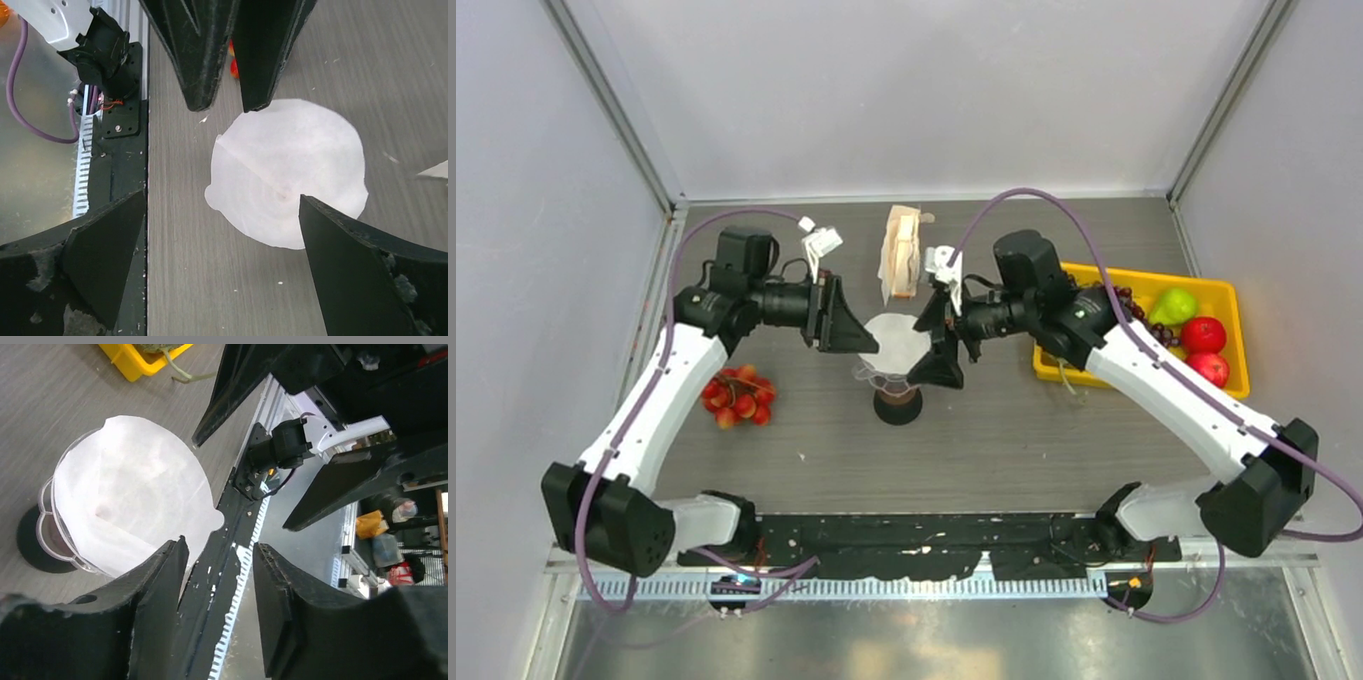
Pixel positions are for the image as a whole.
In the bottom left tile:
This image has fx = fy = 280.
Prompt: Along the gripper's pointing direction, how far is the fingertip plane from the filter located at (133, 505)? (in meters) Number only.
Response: 0.073

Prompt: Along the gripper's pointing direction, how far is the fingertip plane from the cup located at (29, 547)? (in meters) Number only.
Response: 0.089

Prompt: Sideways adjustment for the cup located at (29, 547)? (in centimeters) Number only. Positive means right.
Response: -21.8

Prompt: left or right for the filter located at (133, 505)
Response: left

